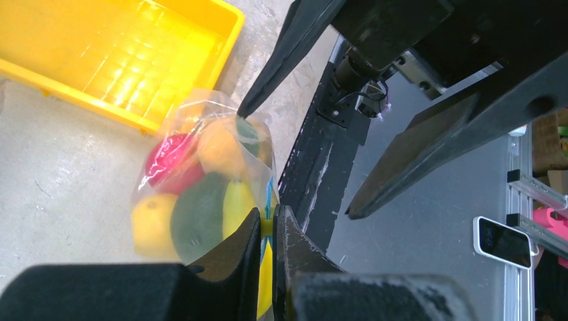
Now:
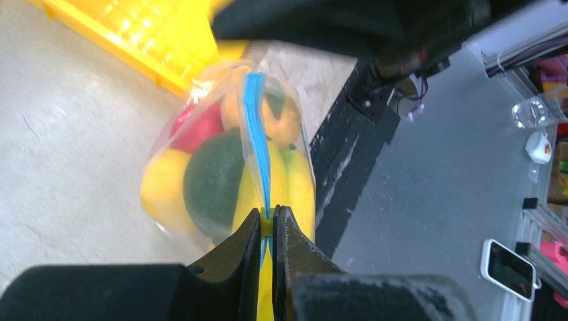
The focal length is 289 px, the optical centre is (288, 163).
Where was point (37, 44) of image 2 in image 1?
[38, 118]
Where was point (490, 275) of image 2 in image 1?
[484, 250]
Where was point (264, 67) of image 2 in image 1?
[235, 99]
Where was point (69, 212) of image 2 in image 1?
[83, 255]
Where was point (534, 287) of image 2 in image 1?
[532, 255]
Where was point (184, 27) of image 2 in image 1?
[159, 78]
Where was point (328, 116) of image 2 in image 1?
[301, 131]
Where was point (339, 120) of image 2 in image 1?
[312, 132]
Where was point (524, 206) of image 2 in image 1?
[508, 180]
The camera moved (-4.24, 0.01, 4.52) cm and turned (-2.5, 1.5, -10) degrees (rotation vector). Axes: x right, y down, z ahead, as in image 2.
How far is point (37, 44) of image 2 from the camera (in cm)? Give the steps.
In image 1: (38, 118)
Lens distortion: small
Without the rotation = (38, 118) rotated by (2.5, -1.5, 10) degrees = (35, 59)
Parallax in y = 59 − 44 = 15 px
Pixels from centre = 59 − 163 = -104 px
Depth = (focal length × move down − pixels from centre × move ahead) / parallax = (289 × 0.01 − (-104) × 4.52) / 15 = (2.89 − (-470.08)) / 15 = 472.97 / 15 = 31.5 cm
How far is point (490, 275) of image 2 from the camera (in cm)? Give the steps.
In image 1: (484, 250)
Lens distortion: small
Without the rotation = (484, 250) rotated by (2.5, -1.5, 10) degrees = (454, 266)
Parallax in x = 454 − 490 = -36 px
Pixels from centre = 454 − 288 = 166 px
Depth = (focal length × move right − pixels from centre × move ahead) / parallax = (289 × (-4.24) − 166 × 4.52) / (-36) = (-1225.36 − 750.32) / (-36) = -1975.68 / (-36) = 54.9 cm
